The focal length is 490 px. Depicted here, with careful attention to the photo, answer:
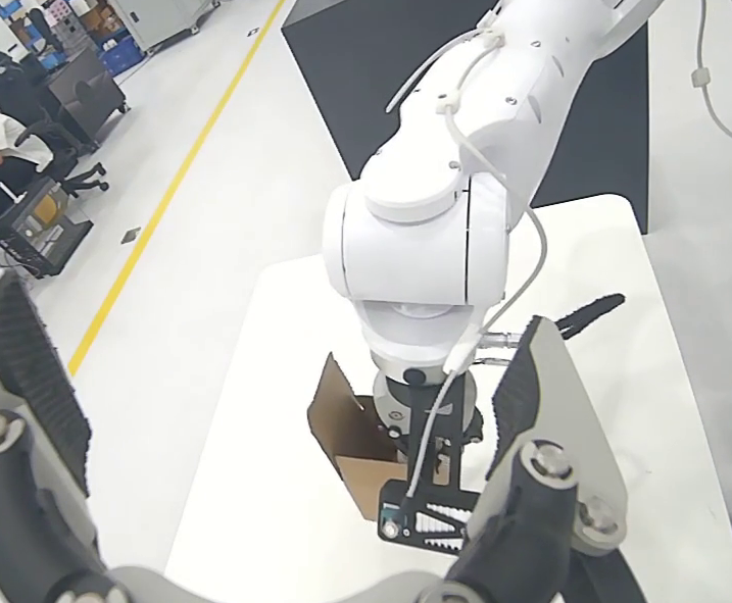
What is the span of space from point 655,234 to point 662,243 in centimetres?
3.8

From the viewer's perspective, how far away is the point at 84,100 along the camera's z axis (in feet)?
13.165

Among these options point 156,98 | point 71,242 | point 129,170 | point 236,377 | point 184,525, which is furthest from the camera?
point 156,98

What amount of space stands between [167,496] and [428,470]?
55.78 inches

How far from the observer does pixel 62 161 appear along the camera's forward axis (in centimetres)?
334.3

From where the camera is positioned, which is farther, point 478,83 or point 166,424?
point 166,424

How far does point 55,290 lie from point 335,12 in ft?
8.063

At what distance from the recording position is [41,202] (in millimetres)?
2789

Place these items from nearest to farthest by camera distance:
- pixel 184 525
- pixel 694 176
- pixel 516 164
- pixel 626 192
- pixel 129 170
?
pixel 516 164, pixel 184 525, pixel 626 192, pixel 694 176, pixel 129 170

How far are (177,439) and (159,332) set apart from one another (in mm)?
604

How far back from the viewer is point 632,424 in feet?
1.765

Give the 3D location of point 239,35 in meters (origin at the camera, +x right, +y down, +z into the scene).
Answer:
(-1.246, -2.690, 4.694)

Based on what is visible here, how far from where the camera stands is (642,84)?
119.4 cm

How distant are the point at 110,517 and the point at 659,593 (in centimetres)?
158.3

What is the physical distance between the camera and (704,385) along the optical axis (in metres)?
1.228

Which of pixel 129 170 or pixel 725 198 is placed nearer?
pixel 725 198

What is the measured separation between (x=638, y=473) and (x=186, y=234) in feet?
7.916

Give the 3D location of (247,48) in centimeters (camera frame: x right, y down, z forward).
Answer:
(-106.7, -233.6, 431.4)

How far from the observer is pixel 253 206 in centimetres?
244.8

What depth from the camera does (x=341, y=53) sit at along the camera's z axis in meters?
1.175

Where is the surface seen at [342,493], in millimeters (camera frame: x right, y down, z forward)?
(-28, 230, 591)

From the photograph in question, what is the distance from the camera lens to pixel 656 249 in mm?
1507

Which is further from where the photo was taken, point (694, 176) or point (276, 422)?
point (694, 176)
